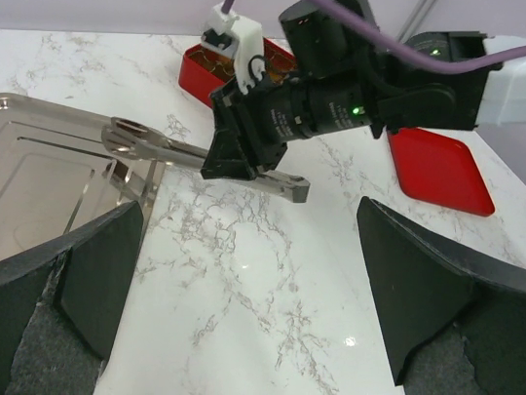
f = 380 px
From the tips of the fingers, how far forward along the approach axis is the tray located at [26, 173]? Don't use digits.
Two hundred seven millimetres.

Is the tray located at [26, 173] left or right of the robot hand?
Left.

